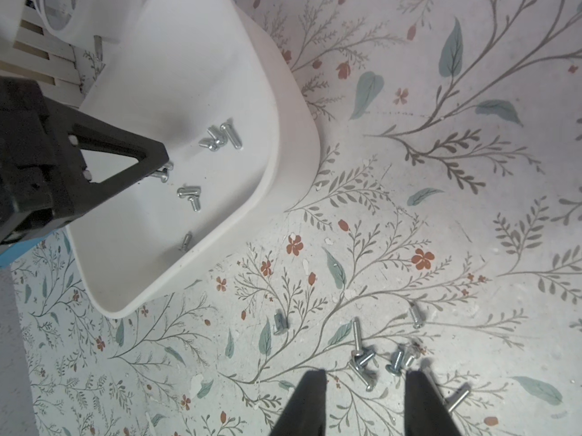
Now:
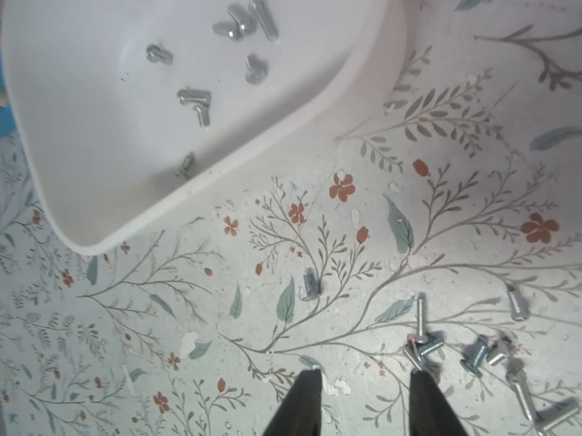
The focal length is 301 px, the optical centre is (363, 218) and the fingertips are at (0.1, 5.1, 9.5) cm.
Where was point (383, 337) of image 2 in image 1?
[335, 356]
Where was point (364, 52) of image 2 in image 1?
[275, 150]
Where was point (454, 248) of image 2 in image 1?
[372, 280]
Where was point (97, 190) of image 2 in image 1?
[122, 268]
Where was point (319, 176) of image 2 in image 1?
[278, 239]
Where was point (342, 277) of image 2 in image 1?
[302, 313]
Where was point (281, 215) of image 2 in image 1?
[255, 271]
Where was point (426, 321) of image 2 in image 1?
[361, 339]
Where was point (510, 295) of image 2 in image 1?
[411, 310]
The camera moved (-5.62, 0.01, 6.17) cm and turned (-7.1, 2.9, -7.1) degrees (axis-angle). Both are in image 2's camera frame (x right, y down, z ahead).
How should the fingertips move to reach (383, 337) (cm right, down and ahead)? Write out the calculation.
Same point in image 1: (335, 356)
Lens distortion: small
With the camera's turn undone = (335, 356) rotated by (7.1, -2.9, 7.1) degrees = (307, 309)
Shift in x = 307 - 383 = -76 px
Pixels from centre = 307 - 363 = -56 px
Depth = (focal length · move right - pixels from centre · move ahead) / shift = (301 · (-5.62) - (-56) · 6.17) / (-76) = (-1691.62 - (-345.52)) / (-76) = -1346.1 / (-76) = 17.7 cm
Right of the camera ≈ 1.2 cm
Down from the camera ≈ 6.5 cm
Offset = (right, down, depth) - fingertips = (1.2, 6.5, 17.7) - (0.1, 5.1, 9.5) = (1.1, 1.4, 8.2) cm
Between the fingers? no
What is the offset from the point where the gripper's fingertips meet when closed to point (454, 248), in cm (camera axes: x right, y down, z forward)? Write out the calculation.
Same point in image 1: (372, 280)
Lens distortion: small
With the camera's turn undone = (372, 280) rotated by (7.1, -2.9, 7.1) degrees = (351, 242)
Shift in x = 351 - 454 = -103 px
Pixels from centre = 351 - 363 = -12 px
Depth = (focal length · move right - pixels from centre · move ahead) / shift = (301 · (-5.62) - (-12) · 6.17) / (-103) = (-1691.62 - (-74.04)) / (-103) = -1617.58 / (-103) = 15.7 cm
Right of the camera = (x - centre x) · depth / focal length = (454 - 363) · 15.7 / 301 = 4.7 cm
Down from the camera = (y - centre y) · depth / focal length = (248 - 218) · 15.7 / 301 = 1.6 cm
Offset = (right, down, depth) - fingertips = (4.7, 1.6, 15.7) - (0.1, 5.1, 9.5) = (4.6, -3.5, 6.2) cm
Between the fingers? no
